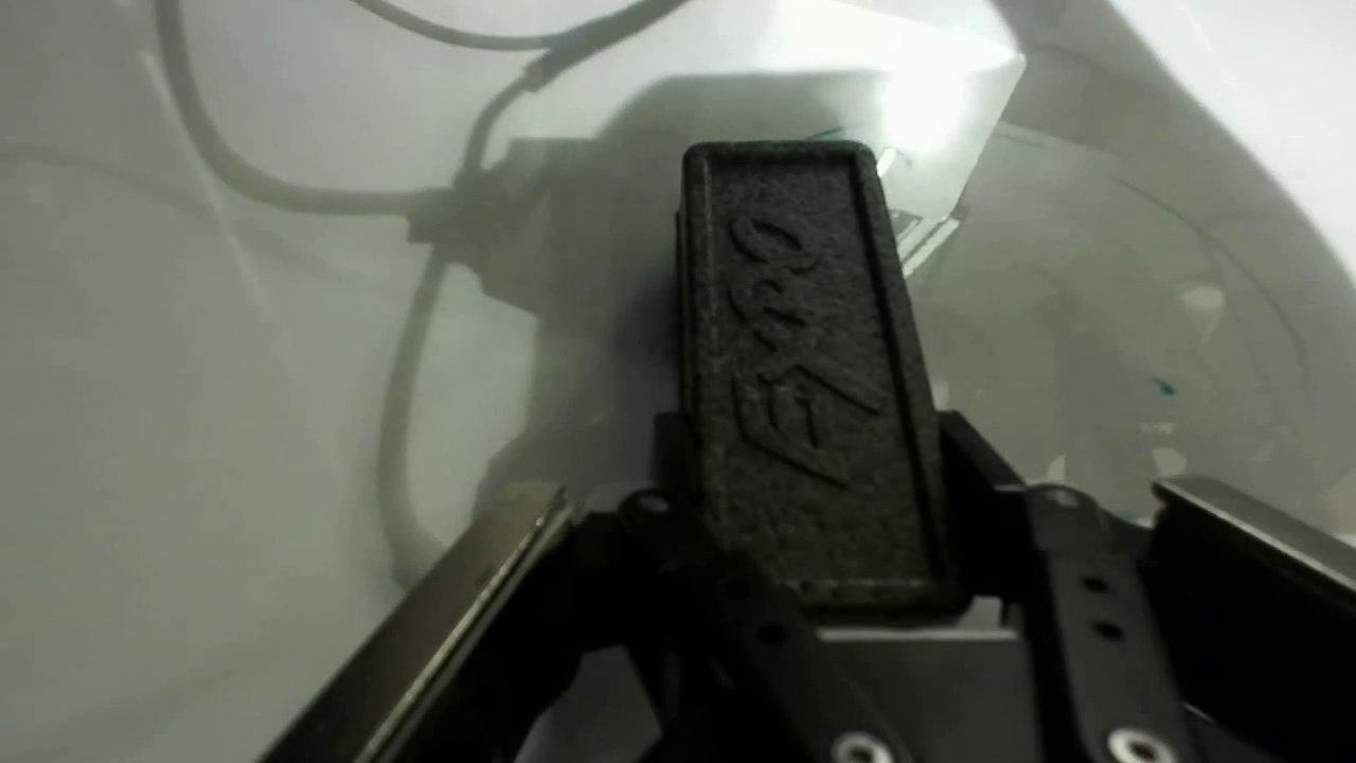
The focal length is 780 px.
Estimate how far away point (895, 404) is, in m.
0.150
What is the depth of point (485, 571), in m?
0.104
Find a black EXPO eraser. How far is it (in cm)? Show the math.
Location: (800, 372)
Edge pixels: (682, 406), (923, 363)
Apparent size = √((923 − 682)² + (406 − 363)²) = 245 px
Physical size ≈ 4.8 cm
Depth = focal length × physical size ÷ apparent size = 780 × 4.8 ÷ 245 = 15.3 cm
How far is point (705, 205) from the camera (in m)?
0.170
